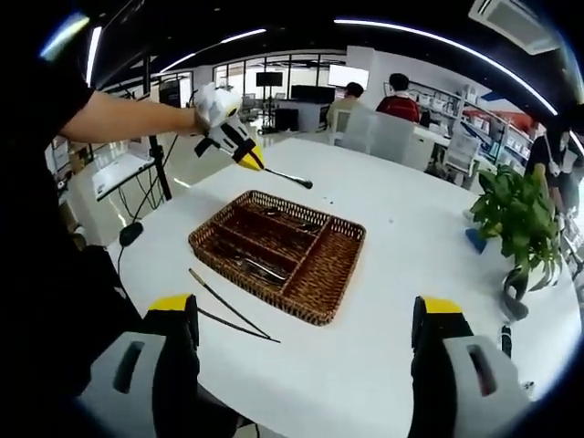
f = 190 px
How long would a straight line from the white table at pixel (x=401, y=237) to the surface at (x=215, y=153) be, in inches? They're about 135.5 in apart.
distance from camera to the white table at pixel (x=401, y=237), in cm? It's 52.8 cm away.
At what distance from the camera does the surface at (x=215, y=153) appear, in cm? The surface at (x=215, y=153) sits about 315.6 cm away.
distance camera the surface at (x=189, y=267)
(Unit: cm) Around 37.7 cm.
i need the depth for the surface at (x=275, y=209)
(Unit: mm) 542 mm.
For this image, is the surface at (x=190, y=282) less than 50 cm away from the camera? yes
